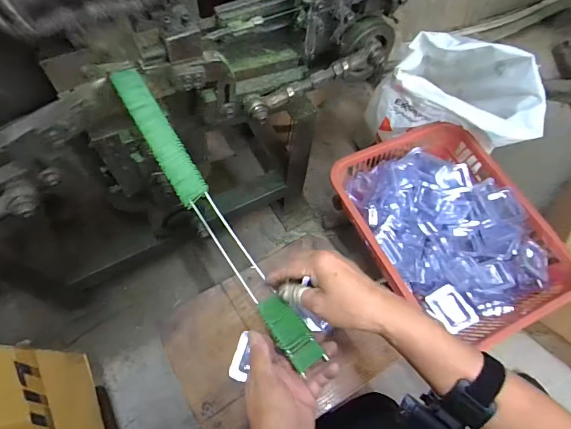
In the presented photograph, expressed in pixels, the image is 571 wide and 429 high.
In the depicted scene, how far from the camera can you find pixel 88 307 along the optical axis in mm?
1024

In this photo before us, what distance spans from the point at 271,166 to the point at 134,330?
63.0 centimetres

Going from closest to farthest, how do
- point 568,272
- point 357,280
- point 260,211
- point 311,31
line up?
point 357,280 → point 311,31 → point 568,272 → point 260,211

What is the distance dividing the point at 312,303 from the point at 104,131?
456 mm

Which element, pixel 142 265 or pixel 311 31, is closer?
pixel 311 31

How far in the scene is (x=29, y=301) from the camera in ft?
3.30

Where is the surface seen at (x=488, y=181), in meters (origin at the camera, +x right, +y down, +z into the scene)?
(0.504, -0.081, 0.911)

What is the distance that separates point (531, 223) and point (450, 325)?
0.30 meters

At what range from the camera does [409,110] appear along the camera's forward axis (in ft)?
2.98

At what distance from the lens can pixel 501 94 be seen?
971 mm

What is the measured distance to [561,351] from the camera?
1.09 m

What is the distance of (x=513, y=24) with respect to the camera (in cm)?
168.0

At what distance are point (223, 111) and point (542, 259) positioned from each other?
78.9 centimetres

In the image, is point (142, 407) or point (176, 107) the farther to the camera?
point (142, 407)

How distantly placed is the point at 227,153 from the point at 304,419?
1.07 meters

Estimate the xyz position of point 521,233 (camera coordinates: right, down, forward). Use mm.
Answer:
(539, 44, 840)

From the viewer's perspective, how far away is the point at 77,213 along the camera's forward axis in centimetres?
111.5

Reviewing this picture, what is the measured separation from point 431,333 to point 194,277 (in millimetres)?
841

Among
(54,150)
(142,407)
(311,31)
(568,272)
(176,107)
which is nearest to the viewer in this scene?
(54,150)

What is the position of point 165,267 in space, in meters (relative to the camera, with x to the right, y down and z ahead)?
(-0.348, 0.154, 1.061)

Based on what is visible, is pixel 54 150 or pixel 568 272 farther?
pixel 568 272

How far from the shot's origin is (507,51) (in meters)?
0.88

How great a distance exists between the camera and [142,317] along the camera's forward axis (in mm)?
1062
